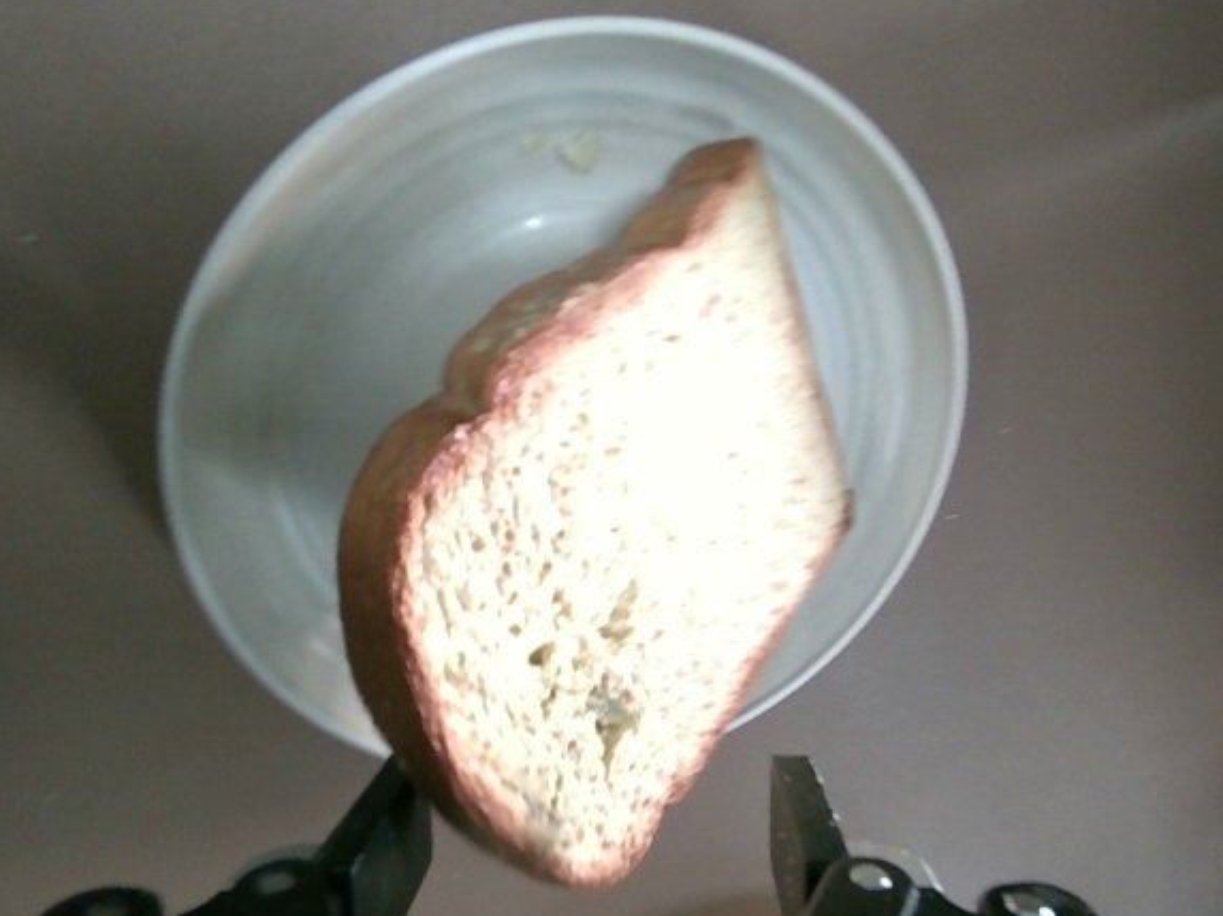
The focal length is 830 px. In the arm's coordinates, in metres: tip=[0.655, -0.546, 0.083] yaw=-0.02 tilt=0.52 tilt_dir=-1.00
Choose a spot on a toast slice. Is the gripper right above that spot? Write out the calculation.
Toast slice: at (585, 537)
Going straight down, the gripper lands at: (599, 789)
Gap right in the picture ~ 0.003 m
Gap up in the picture ~ 0.054 m
Picture right, in the arm's axes = (cos(yaw), sin(yaw)) = (cos(-0.02), sin(-0.02)) = (1.000, -0.020)
Picture up, in the arm's axes = (-sin(yaw), cos(yaw)) = (0.020, 1.000)
Move = gap right * picture right + gap up * picture up = 0.003 * (1.000, -0.020) + 0.054 * (0.020, 1.000) = (0.004, 0.054) m
Target = tip + move = (0.655, -0.546) + (0.004, 0.054) = (0.659, -0.492) m
Distance to move = sqrt(0.004**2 + 0.054**2) = 0.054 m
Lined up (within 0.02 m)? 0.054 >= 0.02, so no
